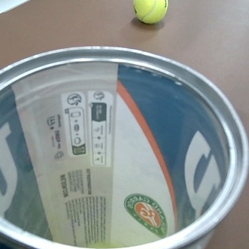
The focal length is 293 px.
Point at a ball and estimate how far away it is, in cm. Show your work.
Location: (151, 4)
Edge pixels: (133, 4), (167, 4)
Apparent size = 167 − 133 = 34 px
Actual size ≈ 6.7 cm
Distance from the camera = focal length × actual size ÷ apparent size = 293 × 6.7 ÷ 34 = 57.7 cm
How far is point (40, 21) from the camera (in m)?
0.57
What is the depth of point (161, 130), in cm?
15.1
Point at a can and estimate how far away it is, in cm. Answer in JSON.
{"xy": [98, 188], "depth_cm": 18.5}
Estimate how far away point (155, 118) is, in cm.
15.0
